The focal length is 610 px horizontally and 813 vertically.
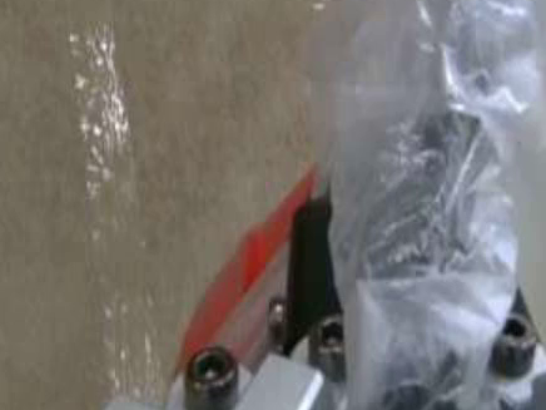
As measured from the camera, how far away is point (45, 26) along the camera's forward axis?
53.7 centimetres

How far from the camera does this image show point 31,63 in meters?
0.521

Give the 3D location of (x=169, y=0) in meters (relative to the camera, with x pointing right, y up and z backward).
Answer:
(-0.098, 0.147, -0.595)

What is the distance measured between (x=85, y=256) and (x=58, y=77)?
0.121m

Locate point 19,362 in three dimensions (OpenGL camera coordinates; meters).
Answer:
(-0.178, -0.084, -0.450)

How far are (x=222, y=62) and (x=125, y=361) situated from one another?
0.236 metres

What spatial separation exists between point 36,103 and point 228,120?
0.542 ft

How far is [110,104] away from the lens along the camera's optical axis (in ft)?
1.764

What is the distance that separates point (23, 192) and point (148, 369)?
140 millimetres

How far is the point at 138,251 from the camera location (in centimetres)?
50.9

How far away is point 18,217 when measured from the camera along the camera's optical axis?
480 mm

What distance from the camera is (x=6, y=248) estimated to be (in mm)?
470

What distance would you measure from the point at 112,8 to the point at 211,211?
167mm

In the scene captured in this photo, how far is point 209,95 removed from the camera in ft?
1.908

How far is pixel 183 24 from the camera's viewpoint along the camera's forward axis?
59.3 centimetres

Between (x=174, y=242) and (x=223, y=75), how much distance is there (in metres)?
0.141

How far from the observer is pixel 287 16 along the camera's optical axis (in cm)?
65.7

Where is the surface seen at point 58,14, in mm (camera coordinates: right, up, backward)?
(-185, 124, -545)
